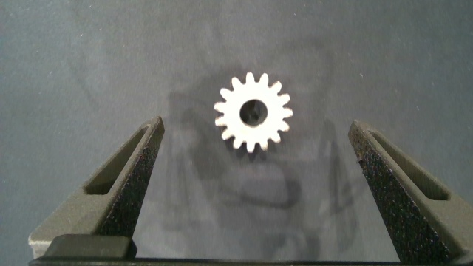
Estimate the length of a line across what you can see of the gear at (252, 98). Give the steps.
Real size ~ 3.8 cm
Edge pixels: (251, 73), (255, 144)
Size in the image = sqrt((255 - 251)**2 + (144 - 73)**2) = 71 px
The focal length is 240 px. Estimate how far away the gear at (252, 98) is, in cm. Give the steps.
Distance = focal length * real size / size in the image = 240 * 3.8 / 71 = 12.8 cm
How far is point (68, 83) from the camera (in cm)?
14.1
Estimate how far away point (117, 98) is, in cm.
14.5
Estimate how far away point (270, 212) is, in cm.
16.4
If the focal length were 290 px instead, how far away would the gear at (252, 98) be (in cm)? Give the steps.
Distance = focal length * real size / size in the image = 290 * 3.8 / 71 = 15.5 cm
